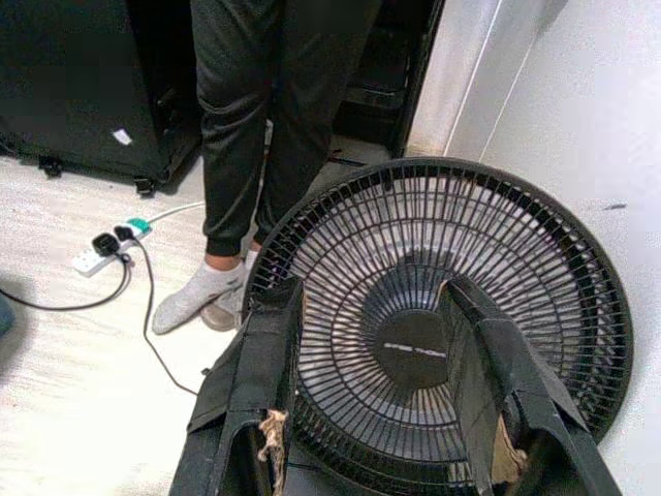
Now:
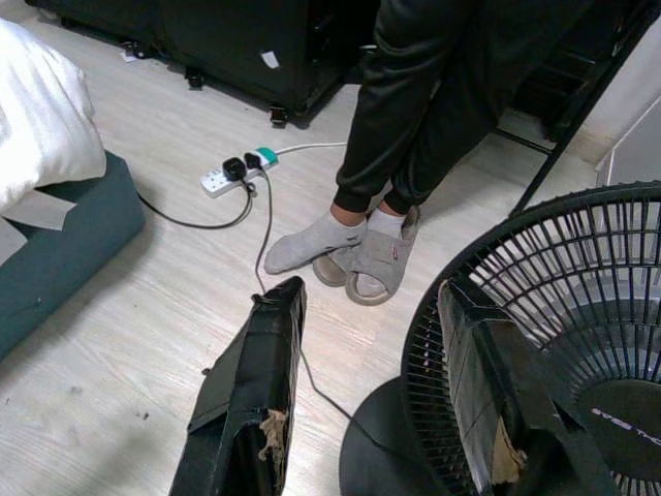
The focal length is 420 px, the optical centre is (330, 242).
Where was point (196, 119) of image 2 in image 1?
[59, 206]
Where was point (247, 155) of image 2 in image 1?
[117, 229]
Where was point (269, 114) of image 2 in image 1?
[134, 187]
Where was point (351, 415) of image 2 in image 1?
hidden
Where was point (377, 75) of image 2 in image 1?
[211, 133]
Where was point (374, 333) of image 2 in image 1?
hidden
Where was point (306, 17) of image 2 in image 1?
[145, 94]
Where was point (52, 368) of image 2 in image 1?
out of view
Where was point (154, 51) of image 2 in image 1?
[2, 149]
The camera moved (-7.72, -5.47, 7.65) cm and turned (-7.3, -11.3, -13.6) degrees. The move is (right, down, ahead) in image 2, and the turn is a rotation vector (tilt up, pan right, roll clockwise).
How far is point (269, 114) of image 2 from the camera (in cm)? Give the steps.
Match in image 1: (134, 187)
Lens distortion: small
With the camera's turn undone = (134, 187) rotated by (7.3, 11.3, 13.6) degrees = (246, 103)
Shift in x = 246 - 269 = -23 px
Pixels from centre = 246 - 330 = -84 px
Depth = (focal length * move right - pixels from centre * move ahead) / shift = (420 * (-7.72) - (-84) * 7.65) / (-23) = (-3242.4 - (-642.6)) / (-23) = -2599.8 / (-23) = 113.0 cm
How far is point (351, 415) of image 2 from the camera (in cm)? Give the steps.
Match in image 1: hidden, so can't triangulate
Estimated depth ~ 72.4 cm
